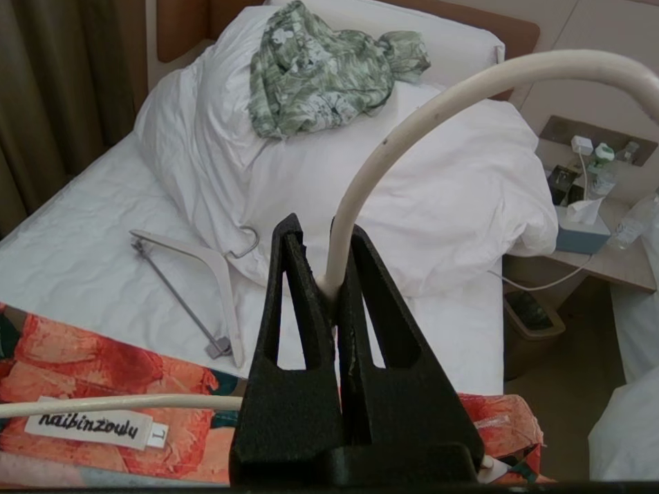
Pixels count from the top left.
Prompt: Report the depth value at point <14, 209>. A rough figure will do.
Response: 156 centimetres

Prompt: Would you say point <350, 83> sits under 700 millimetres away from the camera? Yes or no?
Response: no

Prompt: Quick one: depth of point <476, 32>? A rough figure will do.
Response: 133 centimetres

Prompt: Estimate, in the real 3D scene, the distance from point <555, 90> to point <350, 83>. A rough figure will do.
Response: 93 centimetres

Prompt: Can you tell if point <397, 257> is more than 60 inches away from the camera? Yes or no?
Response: no

